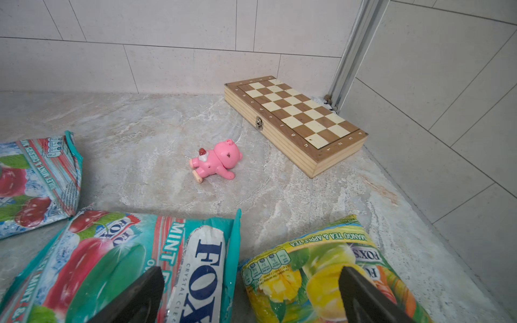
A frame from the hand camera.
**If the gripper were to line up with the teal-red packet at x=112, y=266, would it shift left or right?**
I'd say left.

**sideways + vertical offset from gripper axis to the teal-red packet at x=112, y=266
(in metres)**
Move the gripper 0.094 metres to the left and 0.023 metres down.

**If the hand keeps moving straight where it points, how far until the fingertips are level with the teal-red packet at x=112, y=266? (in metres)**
Approximately 0.026 metres.

